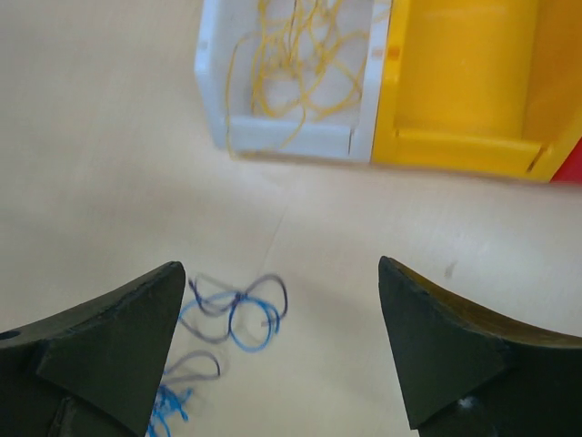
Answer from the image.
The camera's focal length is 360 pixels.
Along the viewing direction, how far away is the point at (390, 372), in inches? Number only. 11.3
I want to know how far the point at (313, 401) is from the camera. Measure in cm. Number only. 29.6
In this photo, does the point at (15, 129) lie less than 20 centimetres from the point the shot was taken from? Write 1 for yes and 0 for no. 0
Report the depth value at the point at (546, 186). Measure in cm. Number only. 27.0
